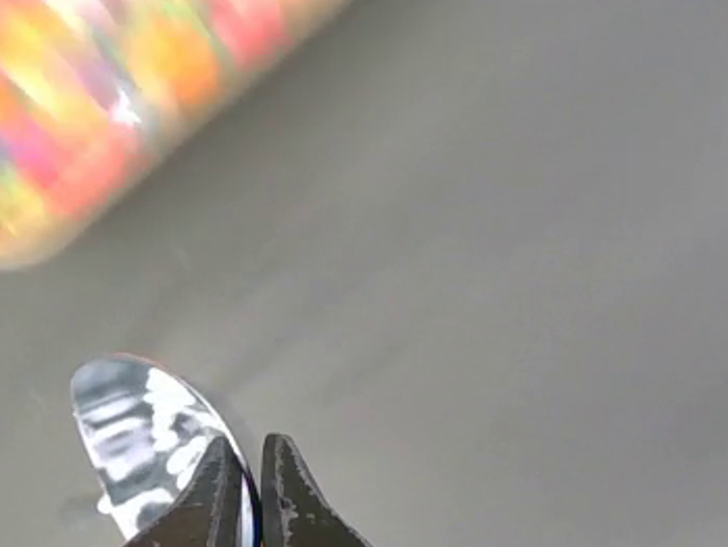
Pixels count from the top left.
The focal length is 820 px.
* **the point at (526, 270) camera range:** 32.7 cm.
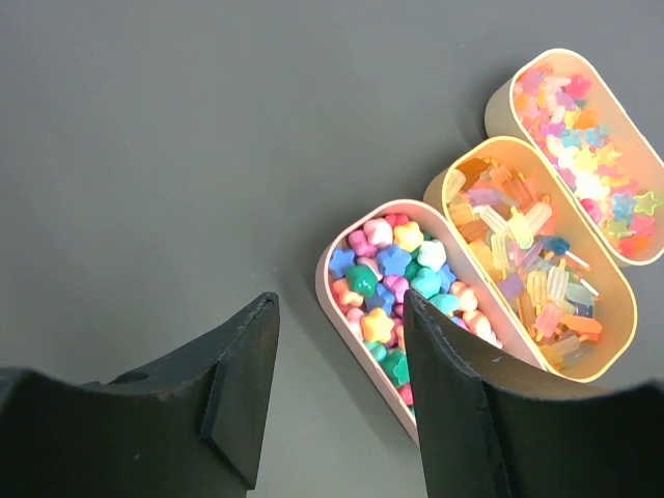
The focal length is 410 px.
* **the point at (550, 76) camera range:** 34.6 cm.
